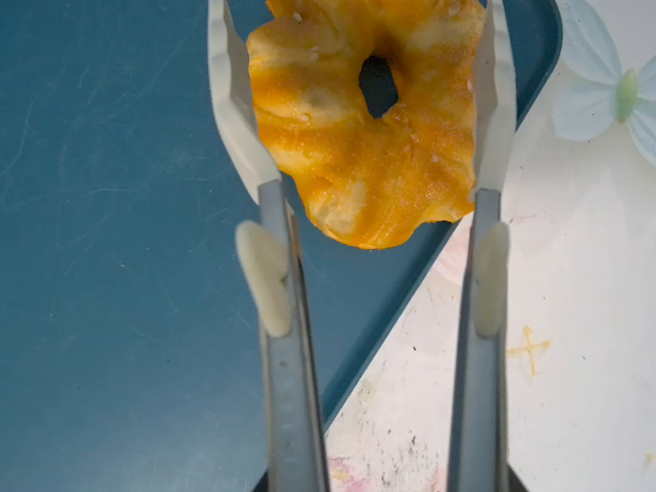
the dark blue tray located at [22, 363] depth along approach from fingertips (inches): 3.8
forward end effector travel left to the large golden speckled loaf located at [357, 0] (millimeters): 154
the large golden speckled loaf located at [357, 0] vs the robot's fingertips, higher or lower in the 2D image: higher
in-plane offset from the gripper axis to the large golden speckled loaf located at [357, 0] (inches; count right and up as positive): -0.3, 3.8
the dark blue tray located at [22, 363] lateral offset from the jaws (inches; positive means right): -6.8
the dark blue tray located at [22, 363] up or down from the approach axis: down
